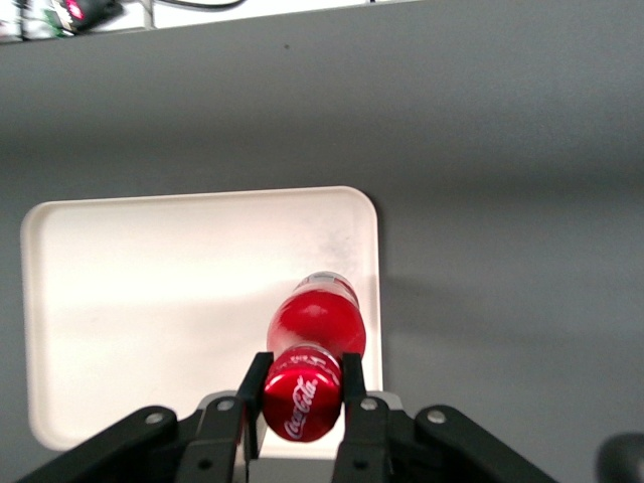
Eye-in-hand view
* **range delta the spot at pixel <364, 102> minus the red cap located at <302, 407>:** 26.4 centimeters
* **the spot at pixel <591, 137> range from camera:** 36.0 centimeters
* **depth of the bottle located at <315, 328>:** 16.6 centimeters
* **the spot at pixel <622, 383> camera distance:** 36.0 centimeters
* **the spot at pixel <276, 219> depth value:** 39.2 centimeters
